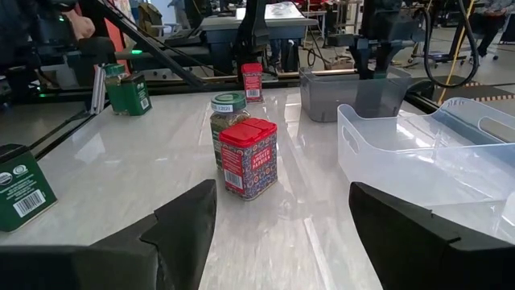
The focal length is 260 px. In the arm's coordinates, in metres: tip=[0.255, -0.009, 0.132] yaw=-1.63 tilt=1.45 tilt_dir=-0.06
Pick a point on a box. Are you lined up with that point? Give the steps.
Box: at (27, 196)
Spot straight below the gripper: below the image
Error right in the image ≈ -0.277 m
Error up in the image ≈ 0.145 m
Image right, in the arm's axes = (cos(yaw), sin(yaw)) = (cos(-1.63), sin(-1.63)) = (-0.059, -0.998)
Image up, in the arm's axes = (-sin(yaw), cos(yaw)) = (0.998, -0.059)
Move = error right × image right + error up × image up = -0.277 × (-0.059, -0.998) + 0.145 × (0.998, -0.059) = (0.161, 0.268) m
Goal = tip + move = (0.255, -0.009) + (0.161, 0.268) = (0.416, 0.259) m
Distance to move = √(0.161² + 0.268²) = 0.313 m
Lined up (within 0.02 m)? 0.313 ≥ 0.02, so no
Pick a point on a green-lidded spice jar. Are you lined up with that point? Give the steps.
Green-lidded spice jar: at (231, 113)
Spot straight below the gripper: below the image
Error right in the image ≈ -0.047 m
Error up in the image ≈ 0.220 m
Image right, in the arm's axes = (cos(yaw), sin(yaw)) = (cos(-1.63), sin(-1.63)) = (-0.059, -0.998)
Image up, in the arm's axes = (-sin(yaw), cos(yaw)) = (0.998, -0.059)
Move = error right × image right + error up × image up = -0.047 × (-0.059, -0.998) + 0.220 × (0.998, -0.059) = (0.222, 0.034) m
Goal = tip + move = (0.255, -0.009) + (0.222, 0.034) = (0.477, 0.025) m
Distance to move = √(0.222² + 0.034²) = 0.225 m
Lined up (within 0.02 m)? 0.225 ≥ 0.02, so no
